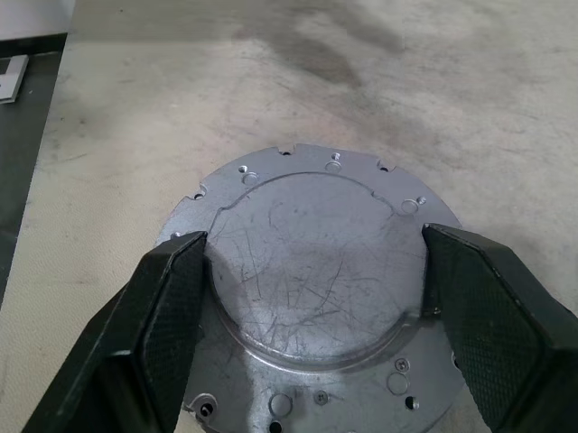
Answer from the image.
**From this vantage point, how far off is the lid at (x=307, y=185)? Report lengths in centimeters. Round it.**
~11 cm

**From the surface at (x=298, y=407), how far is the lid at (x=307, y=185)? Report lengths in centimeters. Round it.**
~6 cm

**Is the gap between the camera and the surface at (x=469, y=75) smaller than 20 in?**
yes

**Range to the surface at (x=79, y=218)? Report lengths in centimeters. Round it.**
~14 cm

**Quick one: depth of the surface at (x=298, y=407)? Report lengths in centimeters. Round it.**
~8 cm

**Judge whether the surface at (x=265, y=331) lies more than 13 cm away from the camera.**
no

